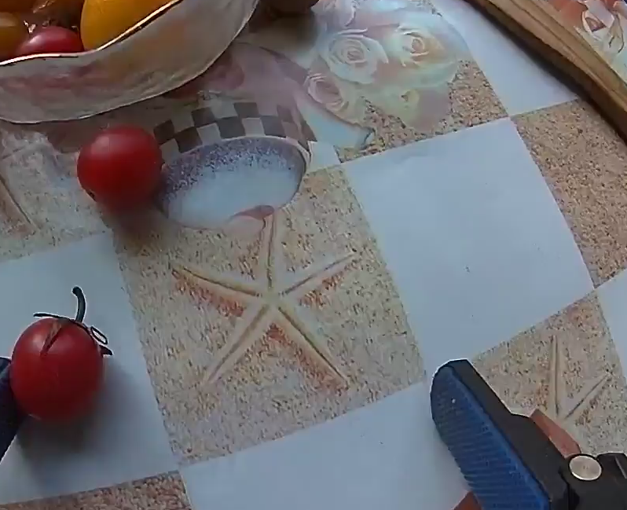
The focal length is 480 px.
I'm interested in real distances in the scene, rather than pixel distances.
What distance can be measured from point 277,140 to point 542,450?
0.105 meters

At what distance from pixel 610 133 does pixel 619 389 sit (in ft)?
0.312

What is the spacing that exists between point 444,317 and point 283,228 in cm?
5.0

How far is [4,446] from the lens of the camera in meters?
0.086

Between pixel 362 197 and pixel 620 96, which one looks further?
pixel 620 96

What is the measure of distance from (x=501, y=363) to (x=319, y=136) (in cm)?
8.3

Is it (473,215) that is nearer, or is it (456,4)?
(473,215)

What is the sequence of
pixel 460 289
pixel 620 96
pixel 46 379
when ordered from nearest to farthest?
pixel 46 379 → pixel 460 289 → pixel 620 96

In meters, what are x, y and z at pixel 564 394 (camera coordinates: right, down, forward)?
(0.075, 0.041, 0.126)

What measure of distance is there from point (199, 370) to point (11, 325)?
5.1 cm

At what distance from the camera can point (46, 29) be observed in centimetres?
11.0

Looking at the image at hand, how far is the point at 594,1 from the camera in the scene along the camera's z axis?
185 millimetres

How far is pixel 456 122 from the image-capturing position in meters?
0.148

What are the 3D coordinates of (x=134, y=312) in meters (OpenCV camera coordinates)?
(-0.044, 0.015, 0.114)

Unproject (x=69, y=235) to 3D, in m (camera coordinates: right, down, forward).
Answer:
(-0.064, -0.005, 0.117)

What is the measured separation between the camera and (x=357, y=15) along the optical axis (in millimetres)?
157

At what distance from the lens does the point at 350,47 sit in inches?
5.96

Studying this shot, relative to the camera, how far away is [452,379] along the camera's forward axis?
10.6 centimetres

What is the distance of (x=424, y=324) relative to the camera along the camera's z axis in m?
0.125

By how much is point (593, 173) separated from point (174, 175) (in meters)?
0.143

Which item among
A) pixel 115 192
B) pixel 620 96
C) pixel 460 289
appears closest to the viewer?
pixel 115 192

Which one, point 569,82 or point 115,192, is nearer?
point 115,192

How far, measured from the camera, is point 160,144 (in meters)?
0.130
